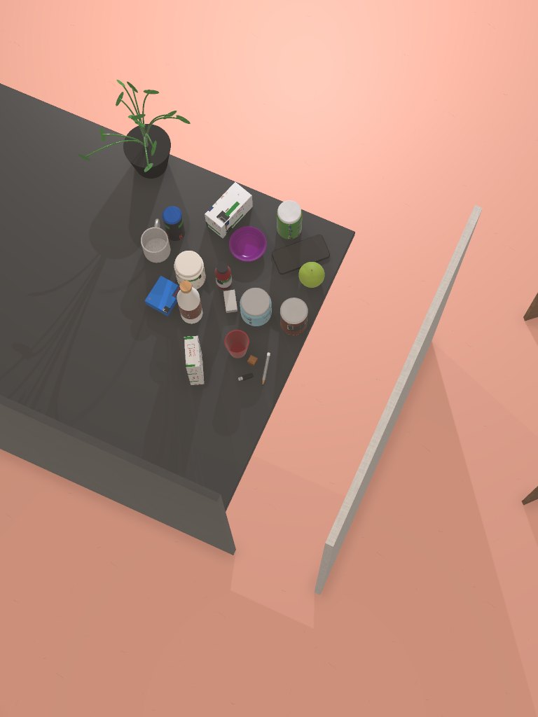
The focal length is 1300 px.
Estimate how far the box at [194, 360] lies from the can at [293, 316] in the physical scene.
Approx. 0.30 m

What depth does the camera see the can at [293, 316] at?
Approx. 3.45 m

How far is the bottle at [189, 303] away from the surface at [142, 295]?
Approx. 0.22 m

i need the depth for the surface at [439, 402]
Approx. 4.19 m

